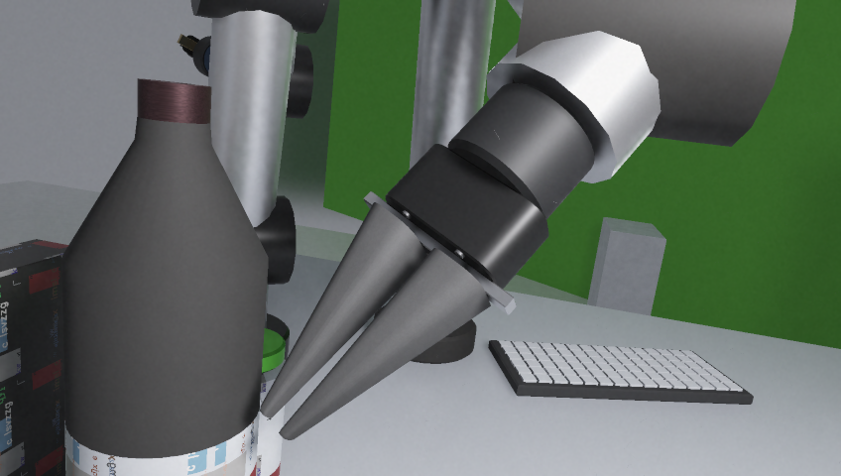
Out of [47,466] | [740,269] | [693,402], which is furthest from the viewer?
[740,269]

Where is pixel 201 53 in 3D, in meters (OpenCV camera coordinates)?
(-0.325, -0.275, 0.887)

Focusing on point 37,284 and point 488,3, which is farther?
point 488,3

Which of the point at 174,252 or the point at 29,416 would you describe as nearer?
the point at 174,252

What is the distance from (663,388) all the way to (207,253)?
0.628 meters

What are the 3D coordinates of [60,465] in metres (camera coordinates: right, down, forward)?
(-0.265, 0.167, 0.439)

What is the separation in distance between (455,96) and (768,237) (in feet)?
10.589

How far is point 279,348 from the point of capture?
1.453 feet

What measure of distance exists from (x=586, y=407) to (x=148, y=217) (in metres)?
0.564

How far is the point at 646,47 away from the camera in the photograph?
0.871 feet

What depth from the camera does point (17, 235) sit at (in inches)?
157.49

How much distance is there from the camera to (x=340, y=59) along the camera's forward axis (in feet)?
18.925

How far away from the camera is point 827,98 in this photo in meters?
3.034

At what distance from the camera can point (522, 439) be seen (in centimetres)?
59.4

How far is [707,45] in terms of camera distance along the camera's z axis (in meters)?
0.260

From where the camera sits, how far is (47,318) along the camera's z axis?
40.5 cm

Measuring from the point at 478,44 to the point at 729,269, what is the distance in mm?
3302

